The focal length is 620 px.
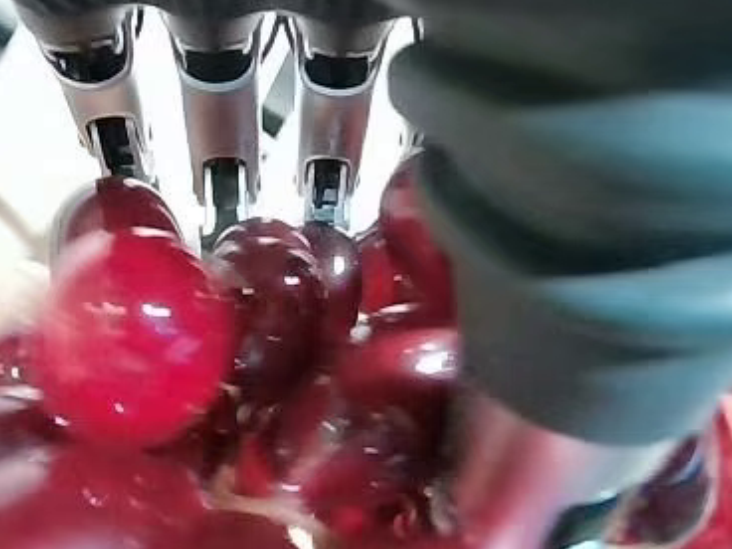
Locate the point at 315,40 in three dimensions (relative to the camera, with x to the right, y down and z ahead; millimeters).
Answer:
(-9, -38, 105)

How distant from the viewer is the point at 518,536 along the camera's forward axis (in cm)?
7.7

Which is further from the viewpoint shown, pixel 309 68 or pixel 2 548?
pixel 309 68

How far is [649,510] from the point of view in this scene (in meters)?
0.103

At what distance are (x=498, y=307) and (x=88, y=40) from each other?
0.078 m

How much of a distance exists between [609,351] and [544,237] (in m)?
0.012

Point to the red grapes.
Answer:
(130, 343)

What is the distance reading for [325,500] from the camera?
79 mm

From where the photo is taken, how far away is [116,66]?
110 mm

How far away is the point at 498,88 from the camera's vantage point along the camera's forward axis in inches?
2.27

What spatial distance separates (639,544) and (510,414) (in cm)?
5.6

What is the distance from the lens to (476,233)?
0.064m

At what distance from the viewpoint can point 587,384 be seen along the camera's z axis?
2.54 inches

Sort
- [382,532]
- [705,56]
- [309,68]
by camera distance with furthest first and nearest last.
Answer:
[309,68], [382,532], [705,56]

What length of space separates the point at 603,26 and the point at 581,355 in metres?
0.029

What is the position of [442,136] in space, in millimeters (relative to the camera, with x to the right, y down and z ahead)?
(7, -13, 63)

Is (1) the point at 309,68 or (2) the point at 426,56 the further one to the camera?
(1) the point at 309,68

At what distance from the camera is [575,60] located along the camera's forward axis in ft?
0.175
